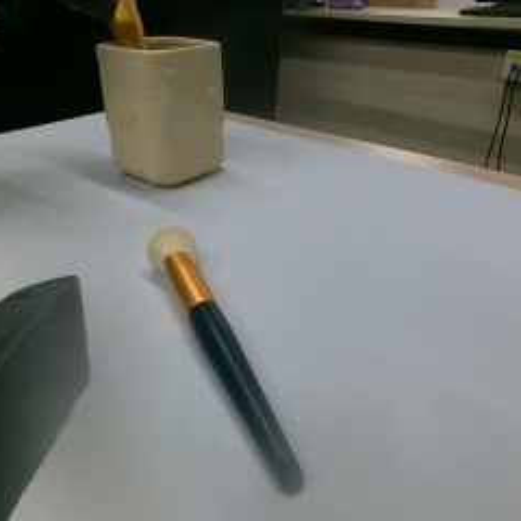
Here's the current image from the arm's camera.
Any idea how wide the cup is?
Around 95 mm
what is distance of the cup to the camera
Around 351 mm
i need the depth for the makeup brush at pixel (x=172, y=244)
Around 268 mm
